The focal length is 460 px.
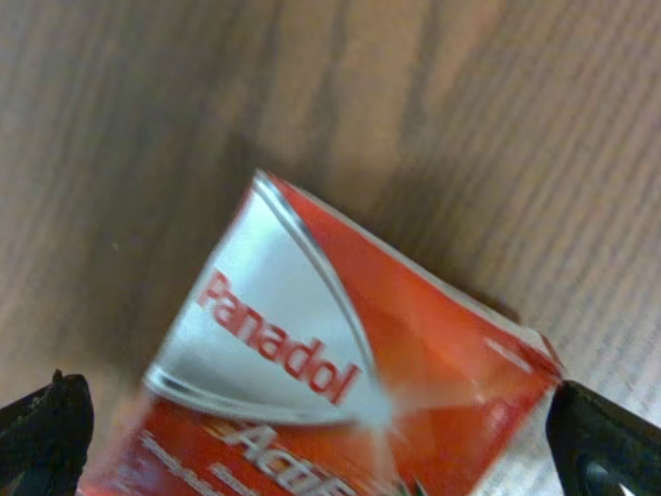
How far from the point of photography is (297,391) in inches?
3.56

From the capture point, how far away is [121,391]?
138 millimetres

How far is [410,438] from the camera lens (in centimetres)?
8.6

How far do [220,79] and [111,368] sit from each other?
0.304ft

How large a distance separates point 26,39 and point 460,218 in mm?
149

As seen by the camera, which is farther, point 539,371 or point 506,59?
point 506,59

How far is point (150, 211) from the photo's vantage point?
13.7 cm

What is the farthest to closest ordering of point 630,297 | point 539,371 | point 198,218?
point 198,218
point 630,297
point 539,371

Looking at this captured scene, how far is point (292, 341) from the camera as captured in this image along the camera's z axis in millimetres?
92

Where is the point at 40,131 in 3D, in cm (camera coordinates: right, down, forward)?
(-9.3, -3.7, 14.5)

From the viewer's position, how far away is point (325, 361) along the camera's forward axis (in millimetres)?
90

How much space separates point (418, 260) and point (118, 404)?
9.9 centimetres

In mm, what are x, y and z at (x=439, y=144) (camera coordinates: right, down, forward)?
(28, -27, 121)

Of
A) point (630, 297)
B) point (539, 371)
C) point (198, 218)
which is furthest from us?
point (198, 218)

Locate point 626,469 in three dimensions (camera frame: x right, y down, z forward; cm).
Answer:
(4.7, 3.5, 7.5)

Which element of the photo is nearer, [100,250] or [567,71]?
[567,71]

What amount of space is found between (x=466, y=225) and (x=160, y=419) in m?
0.086

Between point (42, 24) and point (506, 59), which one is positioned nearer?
point (506, 59)

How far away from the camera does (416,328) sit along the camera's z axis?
0.288 ft

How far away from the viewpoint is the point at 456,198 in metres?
0.120

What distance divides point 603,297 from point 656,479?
2.08 inches

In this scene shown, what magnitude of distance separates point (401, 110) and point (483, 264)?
46 mm

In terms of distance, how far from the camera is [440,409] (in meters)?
0.085
